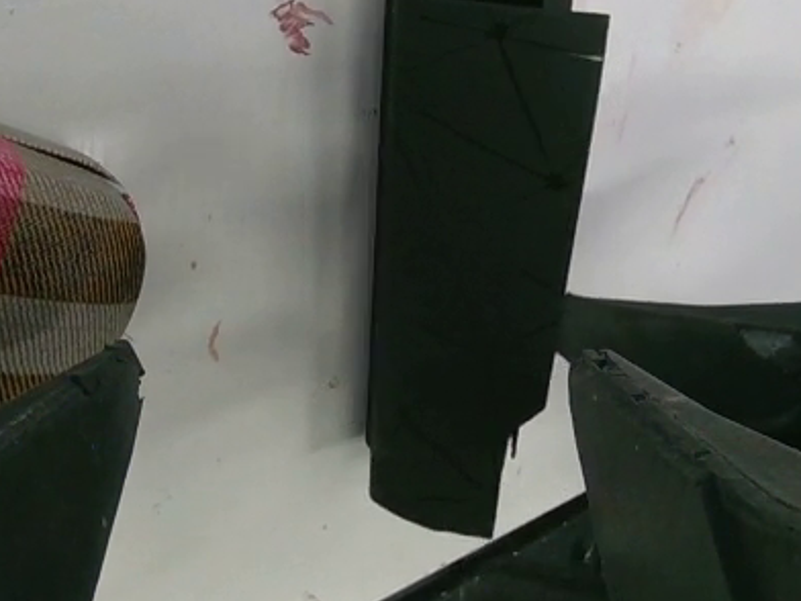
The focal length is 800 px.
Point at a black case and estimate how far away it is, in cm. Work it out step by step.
Location: (473, 240)
Opposite edges: (374, 250), (570, 261)
Size in pixels = √((570 − 374)² + (261 − 250)²) = 196 px
Real size ≈ 5.6 cm
Depth = focal length × real size / size in pixels = 800 × 5.6 / 196 = 22.9 cm
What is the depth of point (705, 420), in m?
0.10
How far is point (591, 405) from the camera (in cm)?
13.5
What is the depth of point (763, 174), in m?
0.41
